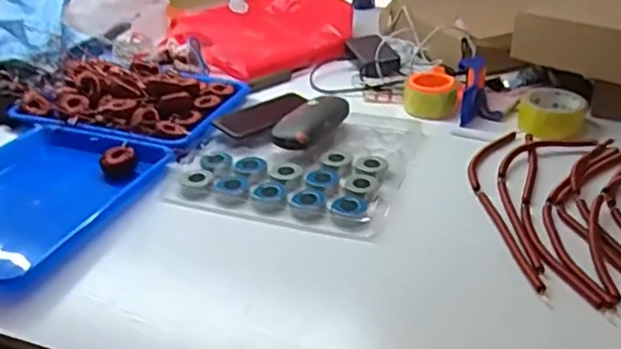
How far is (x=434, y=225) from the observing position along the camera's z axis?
2.575ft

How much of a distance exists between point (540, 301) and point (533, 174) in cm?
25.9

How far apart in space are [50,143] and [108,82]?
147 millimetres

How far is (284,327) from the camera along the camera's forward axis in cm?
72.6

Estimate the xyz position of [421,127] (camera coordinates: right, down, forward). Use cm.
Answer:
(17.0, -7.1, 100.5)

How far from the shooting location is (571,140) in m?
0.967

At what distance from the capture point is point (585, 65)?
3.328 feet

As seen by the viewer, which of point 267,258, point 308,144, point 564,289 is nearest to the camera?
point 564,289

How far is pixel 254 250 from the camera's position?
2.578 feet

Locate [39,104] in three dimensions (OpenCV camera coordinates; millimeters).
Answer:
(-439, -113, 1064)

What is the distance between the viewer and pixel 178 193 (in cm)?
87.6

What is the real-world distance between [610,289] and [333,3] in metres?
0.891

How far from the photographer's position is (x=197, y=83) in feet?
3.579

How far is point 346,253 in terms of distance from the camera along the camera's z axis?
779 millimetres

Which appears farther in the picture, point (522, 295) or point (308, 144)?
point (308, 144)

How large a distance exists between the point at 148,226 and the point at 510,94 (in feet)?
2.076

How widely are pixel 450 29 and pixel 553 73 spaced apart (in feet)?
0.621

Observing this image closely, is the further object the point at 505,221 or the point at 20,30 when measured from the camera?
the point at 20,30

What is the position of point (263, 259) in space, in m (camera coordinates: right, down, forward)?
(-0.055, 0.102, 0.777)

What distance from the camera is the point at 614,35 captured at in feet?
3.199

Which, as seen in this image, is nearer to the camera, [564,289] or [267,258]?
[564,289]

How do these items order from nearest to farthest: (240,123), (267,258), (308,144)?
1. (267,258)
2. (308,144)
3. (240,123)

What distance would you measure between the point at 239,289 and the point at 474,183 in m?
0.339
